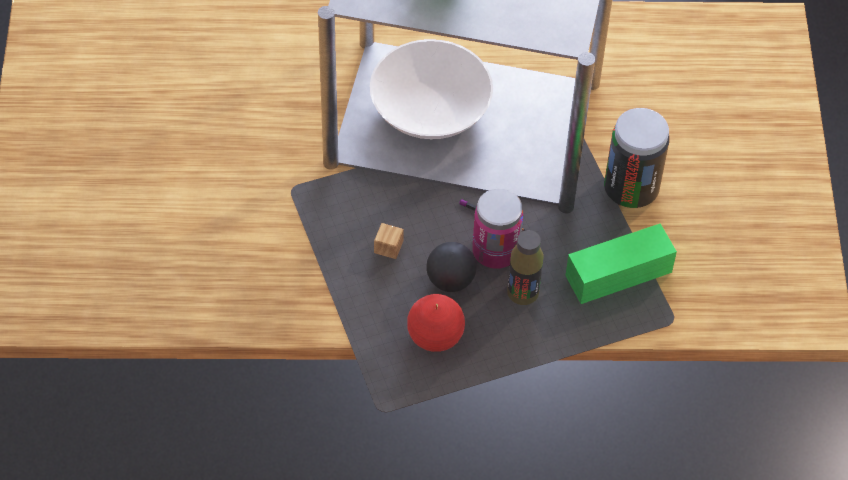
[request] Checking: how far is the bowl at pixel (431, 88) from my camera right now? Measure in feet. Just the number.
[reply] 9.3
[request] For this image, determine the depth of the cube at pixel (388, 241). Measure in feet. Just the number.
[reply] 8.7
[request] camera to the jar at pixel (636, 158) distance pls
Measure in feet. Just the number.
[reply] 8.6
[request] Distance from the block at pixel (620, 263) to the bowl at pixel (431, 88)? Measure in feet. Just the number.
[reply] 1.3
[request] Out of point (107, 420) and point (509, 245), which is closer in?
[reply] point (509, 245)
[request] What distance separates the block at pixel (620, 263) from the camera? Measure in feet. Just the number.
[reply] 8.6
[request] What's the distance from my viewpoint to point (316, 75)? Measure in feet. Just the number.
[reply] 9.4
